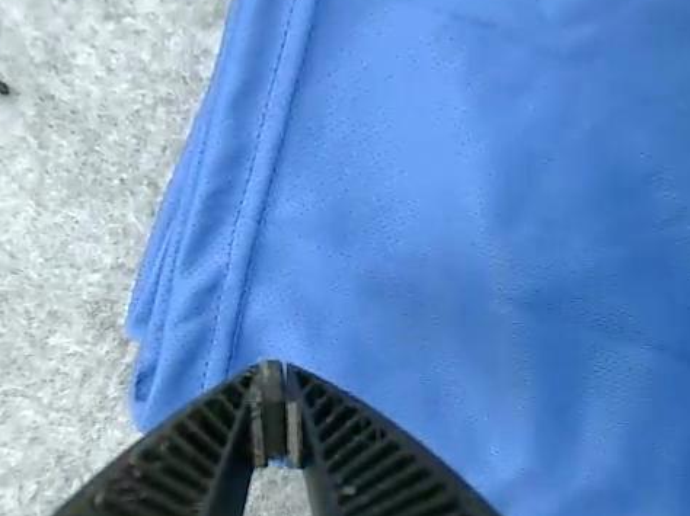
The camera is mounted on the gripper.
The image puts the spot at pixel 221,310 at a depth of 16.9 centimeters.
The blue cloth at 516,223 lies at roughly 17.7 centimeters from the camera.
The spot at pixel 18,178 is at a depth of 17.0 centimeters.
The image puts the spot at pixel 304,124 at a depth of 17.1 centimeters.
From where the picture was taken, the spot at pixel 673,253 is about 18.2 centimeters away.
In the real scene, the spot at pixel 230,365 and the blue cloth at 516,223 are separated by 8.4 centimeters, point to point.
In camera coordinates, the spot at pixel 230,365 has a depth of 17.4 centimeters.
